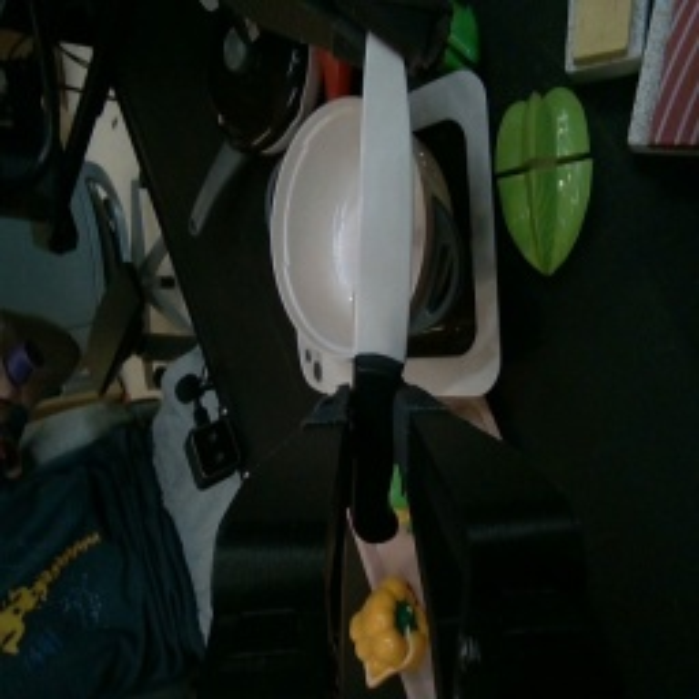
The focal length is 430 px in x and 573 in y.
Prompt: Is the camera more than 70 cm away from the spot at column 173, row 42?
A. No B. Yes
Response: A.

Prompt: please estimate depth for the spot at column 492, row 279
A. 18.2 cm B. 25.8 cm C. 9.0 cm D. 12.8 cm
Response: B.

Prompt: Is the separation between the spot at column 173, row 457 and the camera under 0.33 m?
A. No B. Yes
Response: A.

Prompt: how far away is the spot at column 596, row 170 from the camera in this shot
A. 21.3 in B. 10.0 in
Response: B.

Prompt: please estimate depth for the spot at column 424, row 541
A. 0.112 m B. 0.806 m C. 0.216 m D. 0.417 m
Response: A.

